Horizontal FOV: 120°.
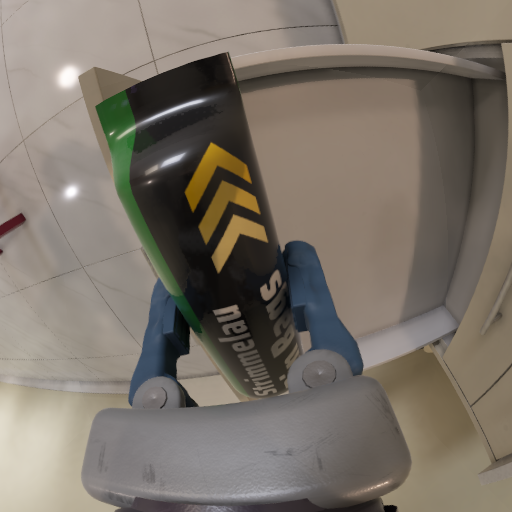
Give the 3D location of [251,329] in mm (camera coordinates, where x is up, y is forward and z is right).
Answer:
(-27, 88, -2)

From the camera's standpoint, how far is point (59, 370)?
1.316 m

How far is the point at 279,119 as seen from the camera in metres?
0.258

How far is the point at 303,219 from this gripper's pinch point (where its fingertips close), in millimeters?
231

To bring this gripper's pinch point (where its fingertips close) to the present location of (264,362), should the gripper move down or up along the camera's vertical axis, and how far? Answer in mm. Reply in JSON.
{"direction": "down", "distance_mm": 37}

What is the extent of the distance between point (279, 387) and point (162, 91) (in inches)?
5.61

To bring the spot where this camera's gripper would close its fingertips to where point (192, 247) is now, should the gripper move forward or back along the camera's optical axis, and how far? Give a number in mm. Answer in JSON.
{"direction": "back", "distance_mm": 55}

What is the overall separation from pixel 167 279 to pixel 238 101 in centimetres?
6.4

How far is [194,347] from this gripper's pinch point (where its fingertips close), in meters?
1.200

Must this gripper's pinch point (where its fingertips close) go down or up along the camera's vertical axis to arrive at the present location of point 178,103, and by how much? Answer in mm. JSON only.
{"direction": "up", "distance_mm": 62}

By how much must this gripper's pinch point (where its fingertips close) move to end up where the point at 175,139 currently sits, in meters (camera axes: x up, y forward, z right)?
(0.043, -0.062, -0.012)

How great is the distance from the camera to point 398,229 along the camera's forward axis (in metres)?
0.354

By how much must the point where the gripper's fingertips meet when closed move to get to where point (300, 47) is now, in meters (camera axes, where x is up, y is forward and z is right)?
(0.190, 0.033, 0.049)

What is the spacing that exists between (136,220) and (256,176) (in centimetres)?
3.9

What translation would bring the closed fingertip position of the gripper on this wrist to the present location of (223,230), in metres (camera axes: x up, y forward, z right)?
(0.017, -0.055, 0.002)

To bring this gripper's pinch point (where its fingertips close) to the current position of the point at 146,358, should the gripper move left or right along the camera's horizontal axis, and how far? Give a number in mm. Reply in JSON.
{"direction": "left", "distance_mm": 30}

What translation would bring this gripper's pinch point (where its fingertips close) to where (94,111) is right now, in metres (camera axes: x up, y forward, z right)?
(0.126, 0.020, -0.119)

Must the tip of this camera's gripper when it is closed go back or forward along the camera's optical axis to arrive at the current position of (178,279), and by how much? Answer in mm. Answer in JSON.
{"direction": "back", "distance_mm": 47}

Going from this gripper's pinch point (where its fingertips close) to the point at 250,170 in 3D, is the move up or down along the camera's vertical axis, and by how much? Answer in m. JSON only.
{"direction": "up", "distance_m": 0.035}

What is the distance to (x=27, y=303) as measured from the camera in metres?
0.953
